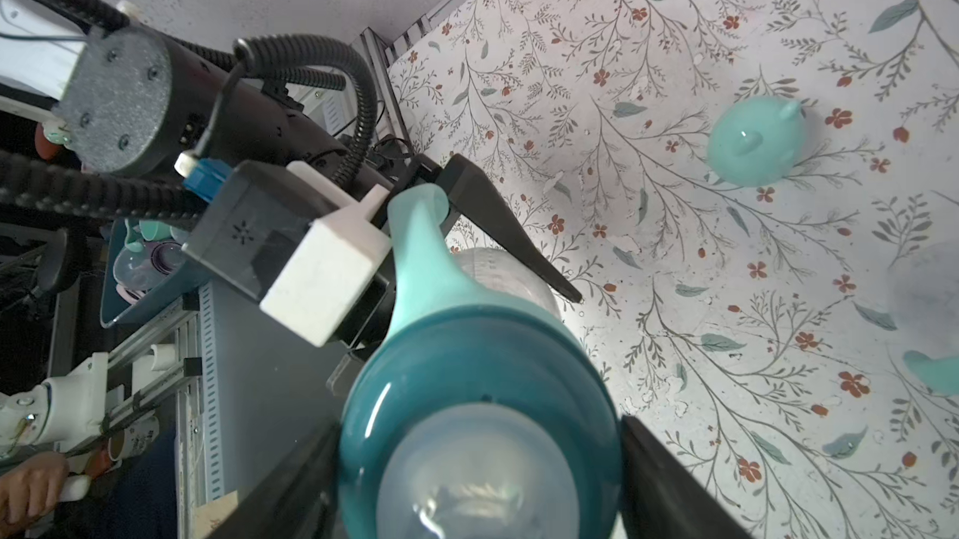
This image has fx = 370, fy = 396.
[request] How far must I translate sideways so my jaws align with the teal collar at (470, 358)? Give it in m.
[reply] left: 0.002 meters
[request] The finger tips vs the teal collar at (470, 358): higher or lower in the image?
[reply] lower
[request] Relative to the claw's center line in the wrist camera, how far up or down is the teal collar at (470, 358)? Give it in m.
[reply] up: 0.033 meters
